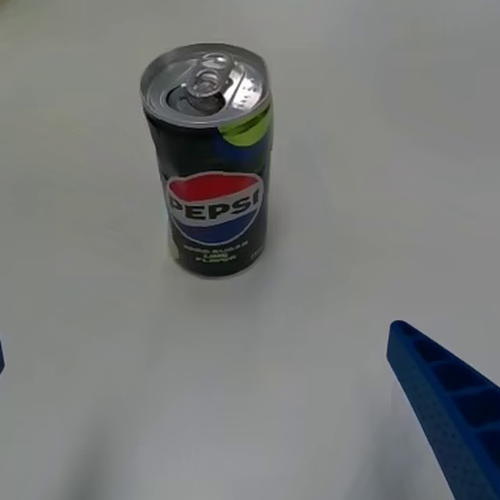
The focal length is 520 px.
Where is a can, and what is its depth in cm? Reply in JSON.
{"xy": [209, 124], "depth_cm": 18.6}
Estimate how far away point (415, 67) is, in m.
0.361
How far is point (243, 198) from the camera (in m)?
0.219
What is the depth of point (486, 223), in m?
0.270
